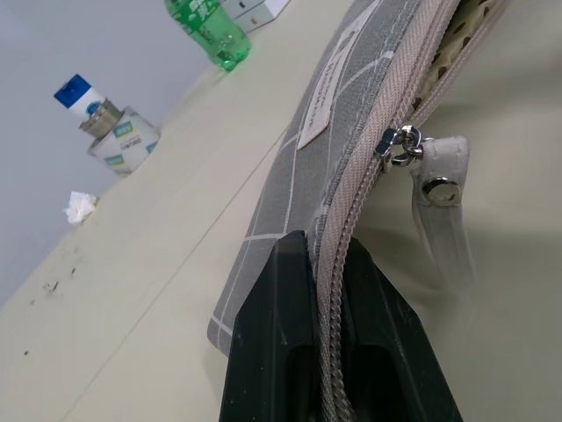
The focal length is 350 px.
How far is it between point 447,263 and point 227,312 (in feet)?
0.298

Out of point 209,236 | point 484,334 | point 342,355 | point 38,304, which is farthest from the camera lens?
point 38,304

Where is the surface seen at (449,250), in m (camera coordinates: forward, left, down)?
(0.098, -0.048, 0.011)

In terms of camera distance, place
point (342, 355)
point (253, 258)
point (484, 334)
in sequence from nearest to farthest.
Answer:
point (342, 355), point (484, 334), point (253, 258)

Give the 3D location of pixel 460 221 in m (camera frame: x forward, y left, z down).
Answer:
(0.087, -0.045, 0.002)

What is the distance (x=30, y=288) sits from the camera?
47.9cm

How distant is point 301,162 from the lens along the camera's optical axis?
129 millimetres

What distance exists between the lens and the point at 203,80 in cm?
55.6

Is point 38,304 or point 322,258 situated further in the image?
point 38,304

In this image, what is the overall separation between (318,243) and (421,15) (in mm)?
57

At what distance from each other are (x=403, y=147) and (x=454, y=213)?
2.3 cm

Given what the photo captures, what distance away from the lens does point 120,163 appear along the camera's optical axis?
0.495 m

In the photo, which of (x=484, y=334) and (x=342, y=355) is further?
(x=484, y=334)

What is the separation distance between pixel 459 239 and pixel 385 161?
0.125ft

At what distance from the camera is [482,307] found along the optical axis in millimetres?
106

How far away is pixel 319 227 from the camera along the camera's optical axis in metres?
0.073

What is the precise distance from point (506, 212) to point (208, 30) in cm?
43.8

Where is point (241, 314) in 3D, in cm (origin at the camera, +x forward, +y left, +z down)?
(6.5, 0.7, 1.9)

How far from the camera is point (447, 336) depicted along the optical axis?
10.7cm

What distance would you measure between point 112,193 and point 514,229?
0.503 metres

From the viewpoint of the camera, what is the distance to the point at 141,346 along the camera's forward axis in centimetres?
22.0

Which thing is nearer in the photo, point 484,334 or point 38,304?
point 484,334

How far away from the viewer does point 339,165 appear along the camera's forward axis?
7.6 centimetres
